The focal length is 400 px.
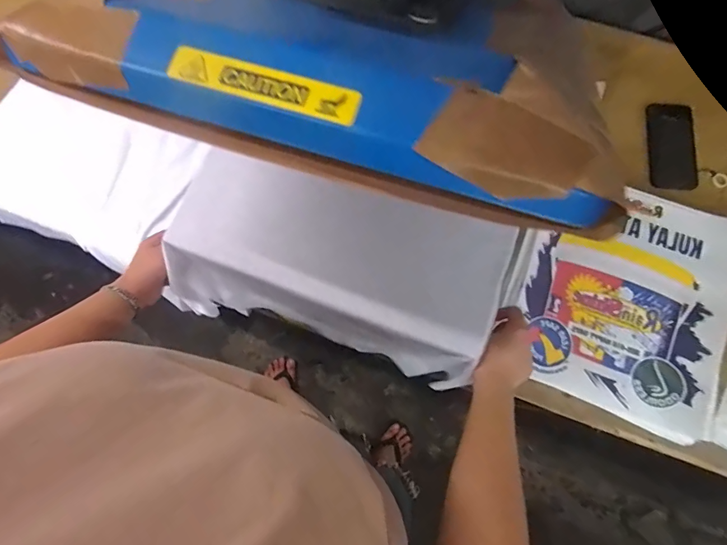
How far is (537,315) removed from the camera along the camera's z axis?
634mm

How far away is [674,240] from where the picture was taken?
65.4 centimetres

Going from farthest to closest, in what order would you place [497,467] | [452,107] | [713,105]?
[713,105], [497,467], [452,107]

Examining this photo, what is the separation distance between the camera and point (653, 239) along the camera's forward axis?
25.84 inches

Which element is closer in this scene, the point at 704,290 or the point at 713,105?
the point at 704,290

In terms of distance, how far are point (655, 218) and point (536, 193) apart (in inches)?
23.90

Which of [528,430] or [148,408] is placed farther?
[528,430]

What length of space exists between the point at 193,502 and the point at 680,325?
2.335 feet

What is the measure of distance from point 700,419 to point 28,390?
770 millimetres

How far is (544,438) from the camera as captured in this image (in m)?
1.314

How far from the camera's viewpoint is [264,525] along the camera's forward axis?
200 mm

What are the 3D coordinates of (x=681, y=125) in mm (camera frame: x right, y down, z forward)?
(565, -261, 711)

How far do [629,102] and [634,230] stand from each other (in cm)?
24.3

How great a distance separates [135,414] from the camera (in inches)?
9.78

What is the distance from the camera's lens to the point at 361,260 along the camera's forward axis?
54.3cm

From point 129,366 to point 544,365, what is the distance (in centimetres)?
55.8

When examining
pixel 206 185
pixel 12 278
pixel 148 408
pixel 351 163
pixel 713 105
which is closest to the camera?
pixel 351 163

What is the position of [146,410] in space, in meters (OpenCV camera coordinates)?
(-0.138, 0.088, 0.255)

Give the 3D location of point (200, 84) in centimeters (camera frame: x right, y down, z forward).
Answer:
(-9.0, -10.4, 22.2)

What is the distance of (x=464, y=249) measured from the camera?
1.700ft

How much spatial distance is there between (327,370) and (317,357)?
0.059 meters

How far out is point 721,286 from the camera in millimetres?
626

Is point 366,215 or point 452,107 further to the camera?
point 366,215
